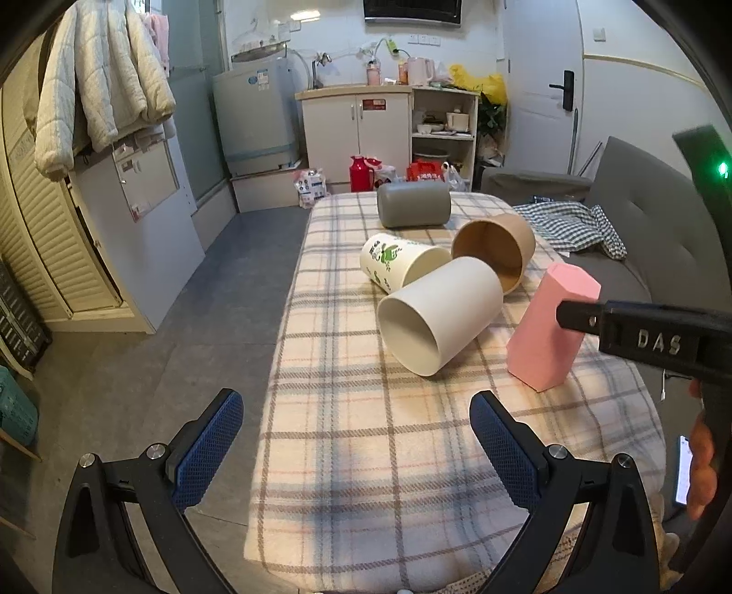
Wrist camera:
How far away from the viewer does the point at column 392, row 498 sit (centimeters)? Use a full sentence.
The z-distance from the camera to the point at column 392, row 498 is 15.9 cm.

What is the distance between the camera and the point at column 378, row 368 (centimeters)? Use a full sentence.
The point at column 378, row 368 appears at a camera distance of 23.9 cm.

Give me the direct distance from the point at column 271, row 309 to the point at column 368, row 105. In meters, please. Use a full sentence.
A straight line from the point at column 271, row 309 to the point at column 368, row 105 would be 1.462 m long.

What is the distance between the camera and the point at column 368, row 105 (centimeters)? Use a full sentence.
The camera is separated from the point at column 368, row 105 by 147.0 cm.

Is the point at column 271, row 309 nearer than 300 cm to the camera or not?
Yep

